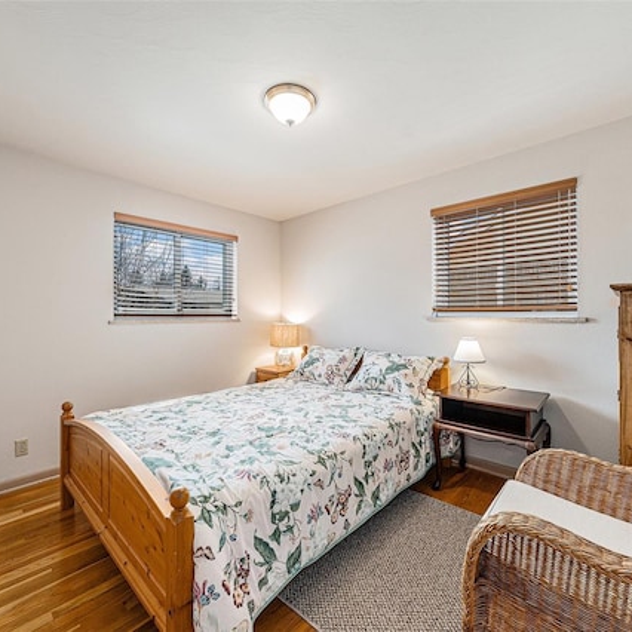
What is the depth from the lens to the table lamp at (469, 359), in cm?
273.4
